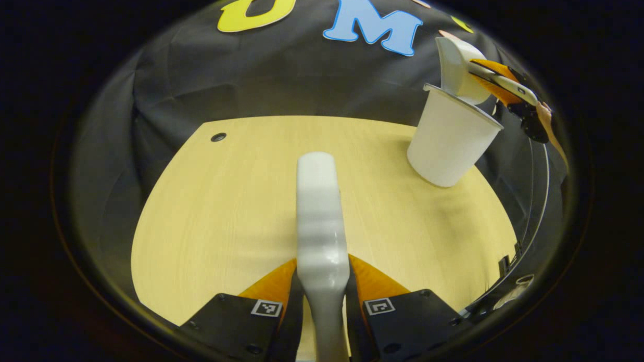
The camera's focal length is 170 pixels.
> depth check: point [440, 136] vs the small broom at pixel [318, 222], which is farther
Point [440, 136], by depth.
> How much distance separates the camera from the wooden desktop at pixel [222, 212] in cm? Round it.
About 29 cm.
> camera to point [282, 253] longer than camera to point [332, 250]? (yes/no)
yes
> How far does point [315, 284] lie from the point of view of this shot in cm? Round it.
9 cm from the camera.
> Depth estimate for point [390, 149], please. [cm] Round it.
Around 49 cm.
